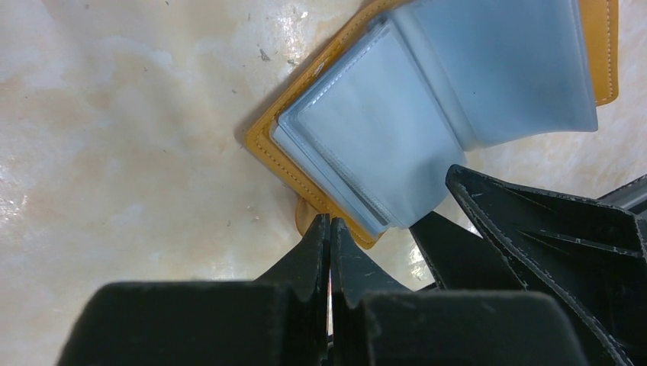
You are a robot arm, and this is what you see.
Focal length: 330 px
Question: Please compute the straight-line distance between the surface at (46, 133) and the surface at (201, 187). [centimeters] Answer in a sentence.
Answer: Measured in 3D, the distance from the surface at (46, 133) to the surface at (201, 187) is 5.4cm.

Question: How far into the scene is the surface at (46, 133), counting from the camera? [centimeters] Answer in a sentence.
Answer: The camera sees the surface at (46, 133) at a depth of 10.8cm.

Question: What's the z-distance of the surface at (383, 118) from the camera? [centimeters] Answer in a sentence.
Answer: The distance between the lens and the surface at (383, 118) is 15.0cm.

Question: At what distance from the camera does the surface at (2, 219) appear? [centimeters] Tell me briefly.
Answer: The depth of the surface at (2, 219) is 11.2cm.

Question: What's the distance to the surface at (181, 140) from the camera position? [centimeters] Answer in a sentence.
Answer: Judging by eye, the surface at (181, 140) is 12.8cm from the camera.

